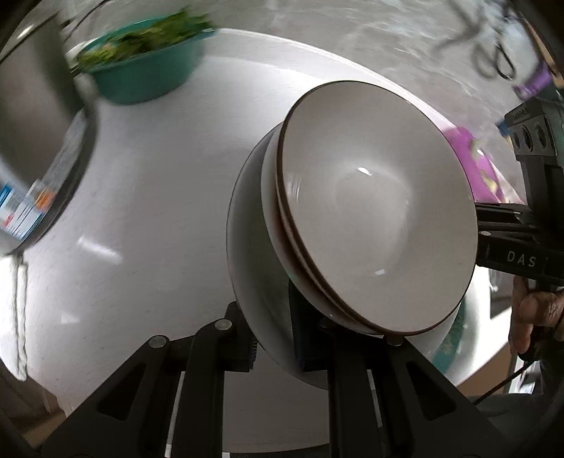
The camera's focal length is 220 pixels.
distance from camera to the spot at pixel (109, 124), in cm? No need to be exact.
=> Around 20 cm.
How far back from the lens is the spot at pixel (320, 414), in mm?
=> Somewhere near 151 mm.
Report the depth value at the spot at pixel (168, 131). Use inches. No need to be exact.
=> I'd estimate 8 in.
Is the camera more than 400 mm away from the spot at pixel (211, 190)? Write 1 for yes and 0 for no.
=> 0
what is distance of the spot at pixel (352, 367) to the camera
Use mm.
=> 57 mm or so.
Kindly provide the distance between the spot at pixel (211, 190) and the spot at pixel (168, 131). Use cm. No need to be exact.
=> Around 10 cm, point to point.
